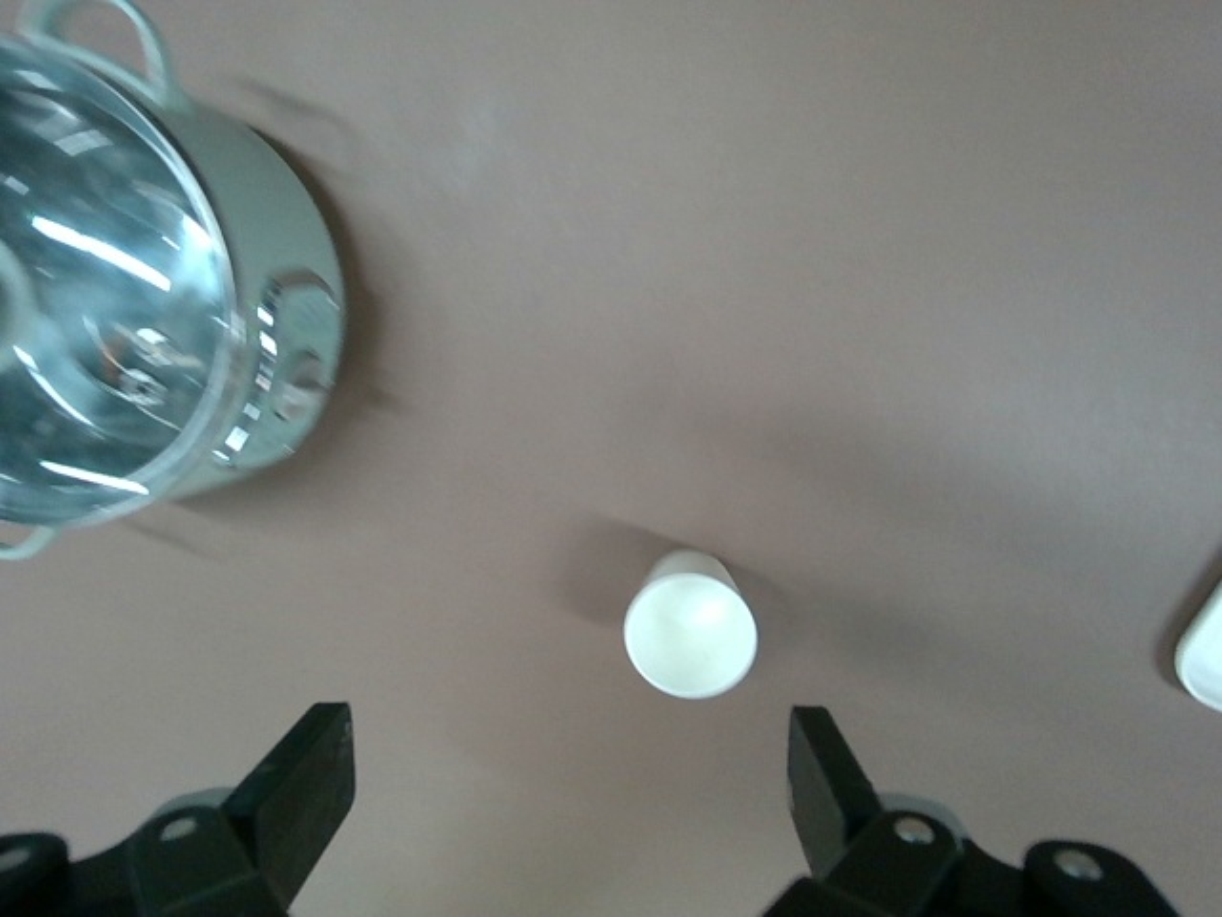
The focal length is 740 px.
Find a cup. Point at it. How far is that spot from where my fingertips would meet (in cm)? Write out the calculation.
Where the fingertips would meet: at (570, 746), depth ≈ 16.4 cm
Cup: at (690, 625), depth ≈ 45.1 cm
Ahead = object depth - fingertip depth = 45.1 - 16.4 = 28.7 cm
Right of the fingertips ≈ 5.5 cm
Down from the fingertips ≈ 3.5 cm
Distance = sqrt(ahead^2 + right^2 + down^2) = sqrt(28.7^2 + 5.5^2 + 3.5^2) = 29.4 cm
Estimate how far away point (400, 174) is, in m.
0.47
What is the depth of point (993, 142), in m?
0.44
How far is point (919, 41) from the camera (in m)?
0.43
